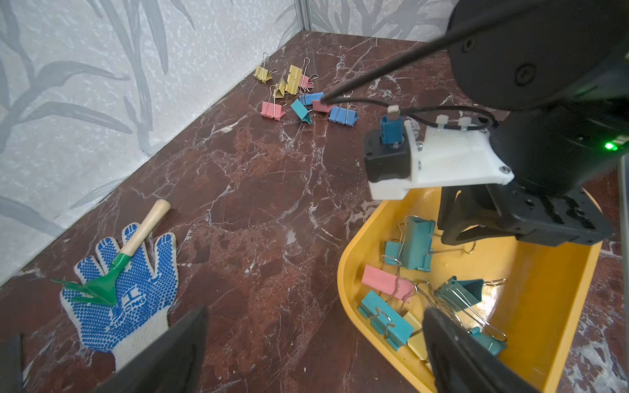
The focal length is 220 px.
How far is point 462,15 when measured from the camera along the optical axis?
9.0 cm

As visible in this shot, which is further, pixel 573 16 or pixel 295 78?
pixel 295 78

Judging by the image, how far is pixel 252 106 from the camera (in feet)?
1.666

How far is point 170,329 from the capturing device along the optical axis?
80 millimetres

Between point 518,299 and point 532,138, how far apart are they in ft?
0.593

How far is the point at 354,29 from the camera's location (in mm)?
680

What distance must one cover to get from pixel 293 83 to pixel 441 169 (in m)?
0.417

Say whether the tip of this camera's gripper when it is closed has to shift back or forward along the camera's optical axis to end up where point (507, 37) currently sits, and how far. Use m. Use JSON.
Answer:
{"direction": "back", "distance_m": 0.017}

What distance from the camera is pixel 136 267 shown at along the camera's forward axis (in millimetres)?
318

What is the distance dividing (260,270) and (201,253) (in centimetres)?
9.8

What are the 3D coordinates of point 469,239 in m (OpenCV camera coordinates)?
(0.150, 0.040, 0.210)

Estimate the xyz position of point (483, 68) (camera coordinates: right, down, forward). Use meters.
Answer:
(0.068, -0.047, 0.087)

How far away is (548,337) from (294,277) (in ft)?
0.763

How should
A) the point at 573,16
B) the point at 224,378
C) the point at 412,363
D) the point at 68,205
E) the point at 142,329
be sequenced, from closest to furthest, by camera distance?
the point at 573,16
the point at 412,363
the point at 224,378
the point at 142,329
the point at 68,205

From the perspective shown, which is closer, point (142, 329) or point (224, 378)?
point (224, 378)

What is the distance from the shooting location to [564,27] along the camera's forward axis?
6.6 cm

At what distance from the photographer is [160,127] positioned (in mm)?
495

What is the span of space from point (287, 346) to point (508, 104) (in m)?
0.264

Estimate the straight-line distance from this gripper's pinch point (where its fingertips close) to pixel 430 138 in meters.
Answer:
0.134

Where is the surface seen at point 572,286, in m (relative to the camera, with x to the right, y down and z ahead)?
(0.211, 0.070, 0.179)

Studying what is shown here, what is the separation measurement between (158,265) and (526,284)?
45.1 cm

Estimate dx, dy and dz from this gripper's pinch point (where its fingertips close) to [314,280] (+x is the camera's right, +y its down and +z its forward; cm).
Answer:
(0.2, 4.9, 17.9)

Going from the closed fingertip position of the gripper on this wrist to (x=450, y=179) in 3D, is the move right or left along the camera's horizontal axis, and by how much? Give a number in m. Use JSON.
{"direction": "right", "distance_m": 0.093}

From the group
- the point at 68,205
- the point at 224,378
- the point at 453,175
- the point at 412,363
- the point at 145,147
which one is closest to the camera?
the point at 453,175

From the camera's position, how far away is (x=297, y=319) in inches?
9.98

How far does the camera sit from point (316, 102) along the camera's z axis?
0.451 metres
